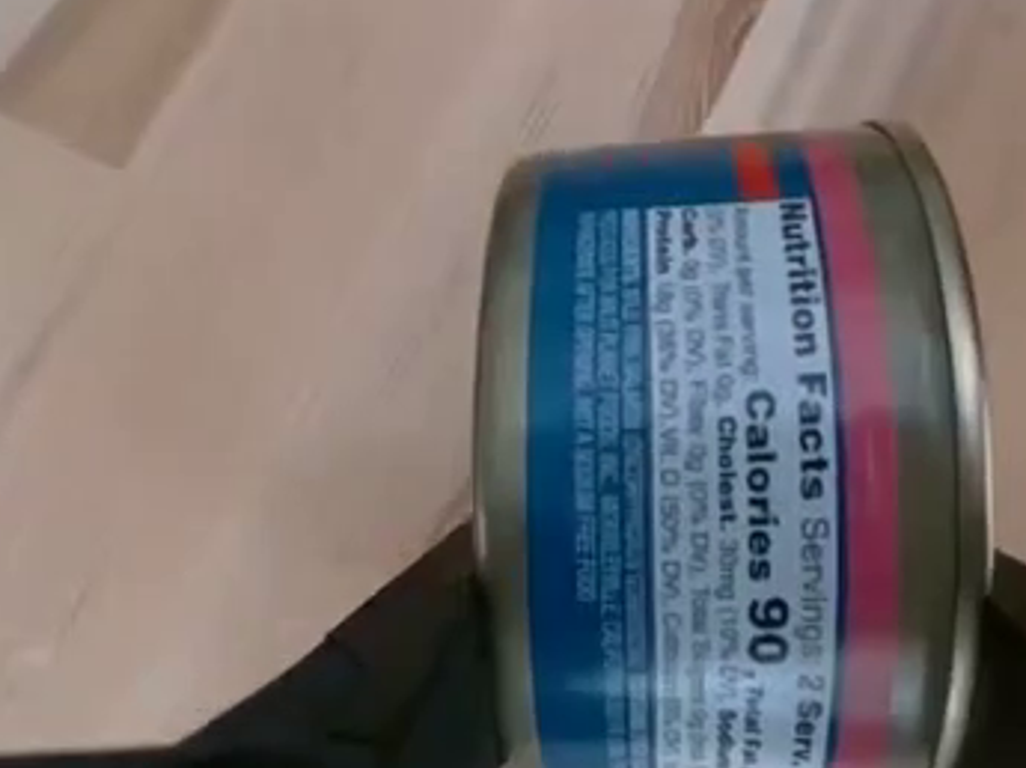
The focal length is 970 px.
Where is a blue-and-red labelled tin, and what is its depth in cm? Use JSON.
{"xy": [736, 427], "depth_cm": 8.2}
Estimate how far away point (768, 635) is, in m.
0.082
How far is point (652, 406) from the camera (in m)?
0.083
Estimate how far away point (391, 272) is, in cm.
17.5
